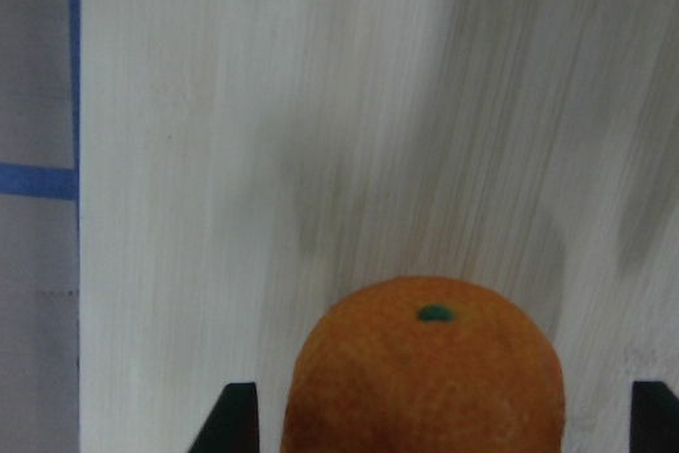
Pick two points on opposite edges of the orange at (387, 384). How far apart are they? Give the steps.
Actual span ≈ 6.6 cm
Opposite edges: (291, 384), (562, 384)
Span in the image = 562 - 291 = 271 px
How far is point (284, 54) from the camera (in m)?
0.16
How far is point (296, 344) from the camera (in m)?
0.19
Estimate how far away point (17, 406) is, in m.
0.21
